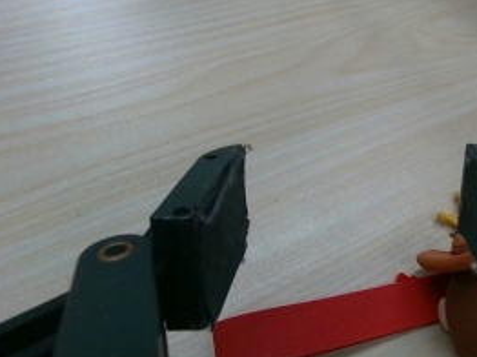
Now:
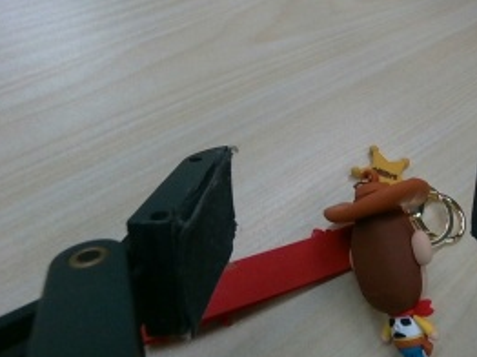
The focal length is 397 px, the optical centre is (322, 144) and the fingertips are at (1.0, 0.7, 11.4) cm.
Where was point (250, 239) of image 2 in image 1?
[332, 276]
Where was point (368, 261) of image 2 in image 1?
[467, 319]
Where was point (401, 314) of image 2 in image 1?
out of view
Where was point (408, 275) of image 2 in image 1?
out of view
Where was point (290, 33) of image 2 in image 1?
[374, 67]
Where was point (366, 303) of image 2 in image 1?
out of view
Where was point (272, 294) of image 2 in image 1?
[354, 340]
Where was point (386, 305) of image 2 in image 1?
out of view
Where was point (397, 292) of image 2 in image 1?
out of view
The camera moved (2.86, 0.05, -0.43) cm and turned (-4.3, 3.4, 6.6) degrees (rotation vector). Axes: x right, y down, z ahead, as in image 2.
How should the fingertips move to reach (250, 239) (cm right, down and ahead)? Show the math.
Same point in image 1: (332, 276)
Lens distortion: small
With the camera's turn undone = (332, 276) rotated by (4.3, -3.4, -6.6) degrees = (322, 243)
Disparity in x = 322 - 250 = 72 px
Pixels from centre = 322 - 322 = 0 px
Depth = (focal length * move right - pixels from centre * move ahead) / disparity = (397 * 2.86 - 0 * (-0.43)) / 72 = (1135.42 - 0) / 72 = 1135.42 / 72 = 15.8 cm
Right of the camera = (x - centre x) * depth / focal length = (250 - 322) * 15.8 / 397 = -2.9 cm
Down from the camera = (y - centre y) * depth / focal length = (239 - 144) * 15.8 / 397 = 3.8 cm
Offset = (right, down, depth) - fingertips = (-2.9, 3.8, 15.8) - (1.0, 0.7, 11.4) = (-3.9, 3.1, 4.4) cm
Would closing now pinch that exact spot? no
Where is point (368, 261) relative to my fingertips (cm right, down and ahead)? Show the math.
Same point in image 1: (467, 319)
Lens distortion: small
With the camera's turn undone = (467, 319) rotated by (4.3, -3.4, -6.6) degrees = (454, 266)
Disparity in x = 454 - 368 = 86 px
Pixels from centre = 454 - 322 = 132 px
Depth = (focal length * move right - pixels from centre * move ahead) / disparity = (397 * 2.86 - 132 * (-0.43)) / 86 = (1135.42 - (-56.76)) / 86 = 1192.18 / 86 = 13.9 cm
Right of the camera = (x - centre x) * depth / focal length = (368 - 322) * 13.9 / 397 = 1.6 cm
Down from the camera = (y - centre y) * depth / focal length = (261 - 144) * 13.9 / 397 = 4.1 cm
Offset = (right, down, depth) - fingertips = (1.6, 4.1, 13.9) - (1.0, 0.7, 11.4) = (0.6, 3.4, 2.5) cm
Would closing now pinch that exact spot? no
